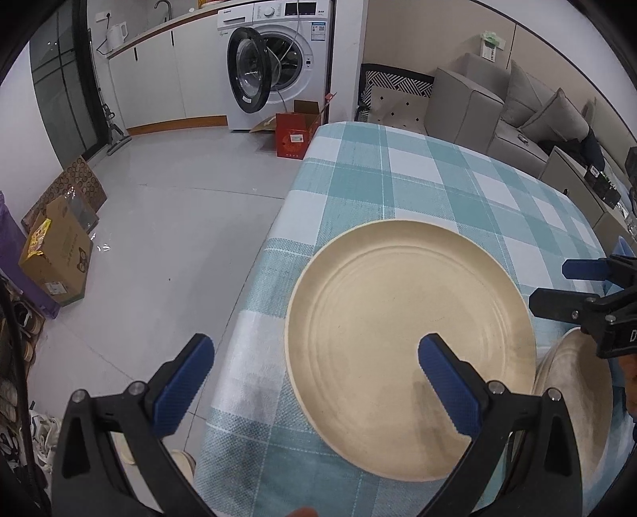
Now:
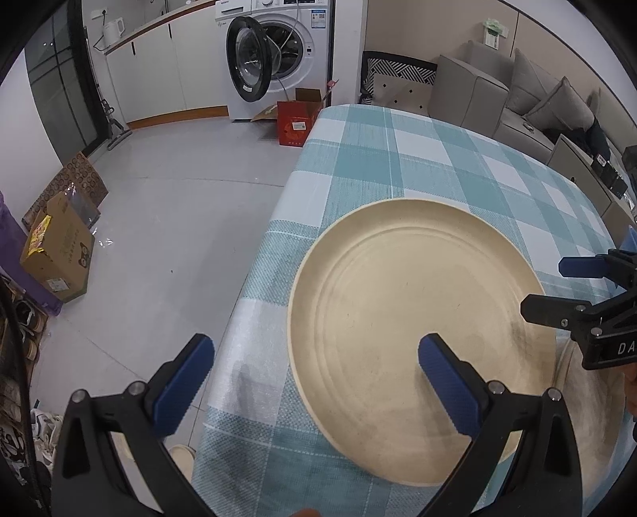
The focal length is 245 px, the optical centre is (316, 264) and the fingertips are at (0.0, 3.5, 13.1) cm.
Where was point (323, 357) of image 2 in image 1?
[318, 363]
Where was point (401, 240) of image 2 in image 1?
[391, 258]
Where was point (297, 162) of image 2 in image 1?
[294, 181]
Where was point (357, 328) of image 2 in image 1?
[348, 338]
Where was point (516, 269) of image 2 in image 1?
[499, 284]
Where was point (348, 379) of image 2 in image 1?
[342, 384]
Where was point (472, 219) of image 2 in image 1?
[459, 239]
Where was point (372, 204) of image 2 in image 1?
[365, 224]
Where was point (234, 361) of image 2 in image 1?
[235, 368]
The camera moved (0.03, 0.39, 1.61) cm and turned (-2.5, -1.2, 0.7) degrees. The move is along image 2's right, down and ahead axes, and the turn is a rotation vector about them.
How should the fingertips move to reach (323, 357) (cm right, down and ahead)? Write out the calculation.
Same point in image 1: (318, 363)
Lens distortion: small
With the camera's turn undone = (318, 363) rotated by (2.5, 1.2, -0.7) degrees = (324, 351)
Parallax in y = 351 - 357 = -6 px, too small to triangulate
Depth by eye ≈ 13.1 cm
Right of the camera ≈ 0.4 cm
Down from the camera ≈ 5.2 cm
From the fingertips = (right, down, depth) - fingertips = (0.4, 5.2, 13.1) - (0.0, 3.5, 13.1) = (0.4, 1.7, 0.0) cm
Between the fingers? maybe
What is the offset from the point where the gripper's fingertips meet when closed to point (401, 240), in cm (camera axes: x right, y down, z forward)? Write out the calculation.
Same point in image 1: (391, 258)
Lens distortion: small
With the camera's turn undone = (391, 258) rotated by (2.5, 1.2, -0.7) degrees = (397, 246)
Parallax in y = 246 - 240 = 6 px, too small to triangulate
Depth by eye ≈ 17.7 cm
Right of the camera ≈ 6.4 cm
Down from the camera ≈ -1.8 cm
From the fingertips = (right, down, depth) - fingertips = (6.4, -1.8, 17.7) - (0.0, 3.5, 13.1) = (6.4, -5.3, 4.6) cm
Between the fingers? no
